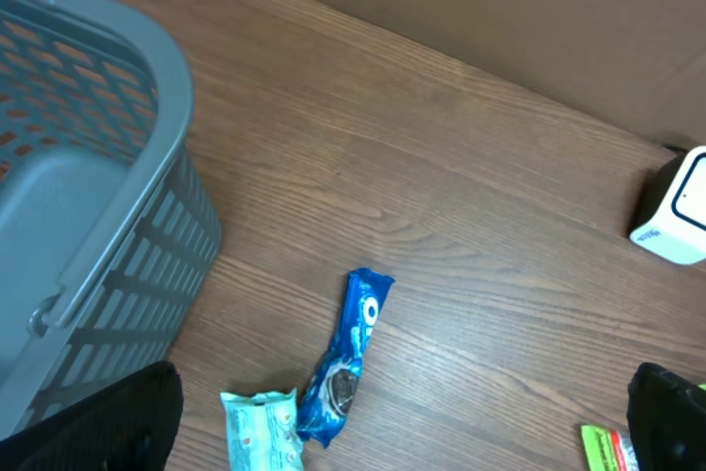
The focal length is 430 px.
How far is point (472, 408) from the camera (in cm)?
47.2
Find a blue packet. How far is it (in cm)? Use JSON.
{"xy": [328, 397], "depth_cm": 42.9}
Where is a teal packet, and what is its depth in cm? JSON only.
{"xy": [262, 437], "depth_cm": 40.9}
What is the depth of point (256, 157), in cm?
52.0
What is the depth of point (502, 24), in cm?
53.8
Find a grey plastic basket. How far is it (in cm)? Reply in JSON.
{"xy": [100, 224], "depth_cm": 21.5}
